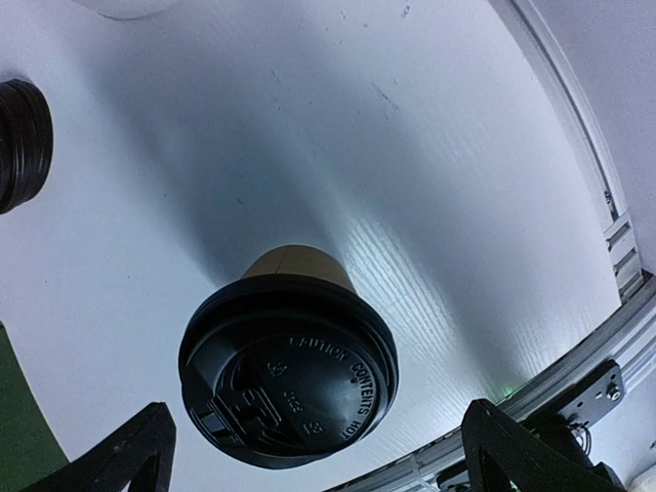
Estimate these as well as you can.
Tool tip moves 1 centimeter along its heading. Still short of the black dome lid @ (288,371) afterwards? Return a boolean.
True

